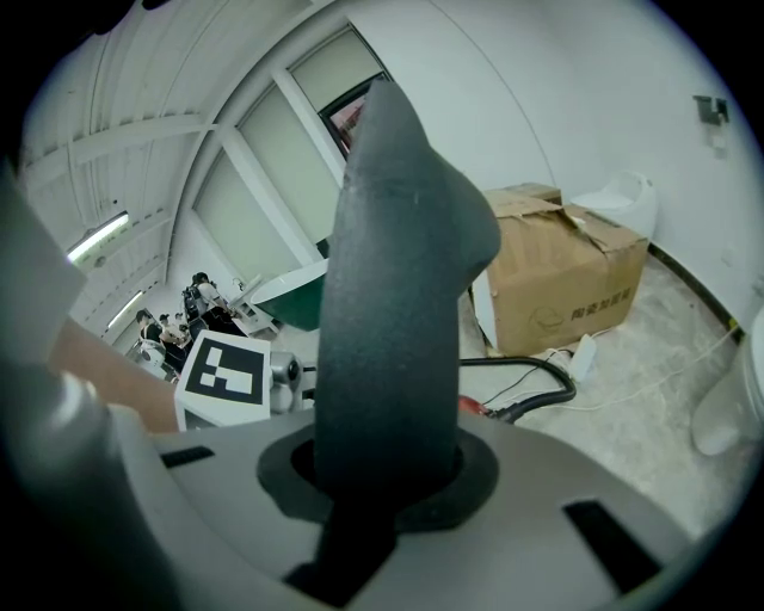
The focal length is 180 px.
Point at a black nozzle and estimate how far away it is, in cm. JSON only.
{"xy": [396, 288], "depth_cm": 5.3}
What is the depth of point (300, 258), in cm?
206.7
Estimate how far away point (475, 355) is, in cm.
86.8
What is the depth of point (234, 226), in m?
2.001
